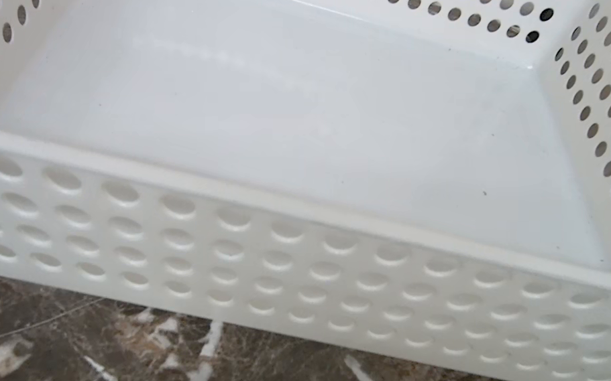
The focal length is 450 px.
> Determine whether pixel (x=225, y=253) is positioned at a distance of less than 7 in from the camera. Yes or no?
yes
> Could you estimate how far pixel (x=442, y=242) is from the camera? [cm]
11.9 cm
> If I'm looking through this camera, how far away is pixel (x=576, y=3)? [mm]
317 mm
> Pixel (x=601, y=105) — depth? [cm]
27.8 cm
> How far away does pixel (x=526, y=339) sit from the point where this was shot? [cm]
15.5 cm
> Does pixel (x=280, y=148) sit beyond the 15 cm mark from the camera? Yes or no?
yes
